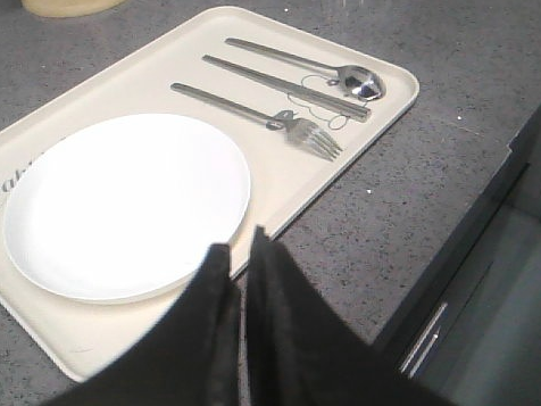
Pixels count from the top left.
Compute the depth of the plate @ (115, 216) in camera coordinates. Answer in cm.
That's 42.6 cm.
Estimate the plate @ (115, 216)'s real width, not how big it looks in the image. Answer in cm.
Maybe 18.1 cm.
